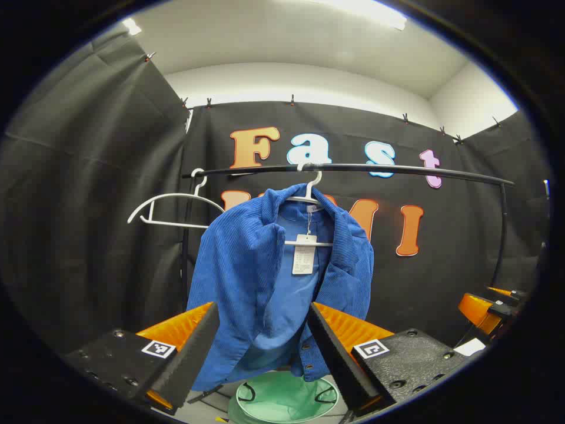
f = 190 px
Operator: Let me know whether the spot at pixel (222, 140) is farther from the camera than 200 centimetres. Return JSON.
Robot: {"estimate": false}
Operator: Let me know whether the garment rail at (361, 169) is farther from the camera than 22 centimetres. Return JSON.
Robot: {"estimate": true}
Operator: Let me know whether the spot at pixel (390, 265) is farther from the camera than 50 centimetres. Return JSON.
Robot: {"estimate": true}
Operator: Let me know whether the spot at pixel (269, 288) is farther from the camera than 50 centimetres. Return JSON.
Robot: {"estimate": false}
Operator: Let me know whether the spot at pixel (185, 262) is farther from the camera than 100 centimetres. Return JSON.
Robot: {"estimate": false}
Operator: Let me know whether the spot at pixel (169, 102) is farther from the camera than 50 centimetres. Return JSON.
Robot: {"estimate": true}
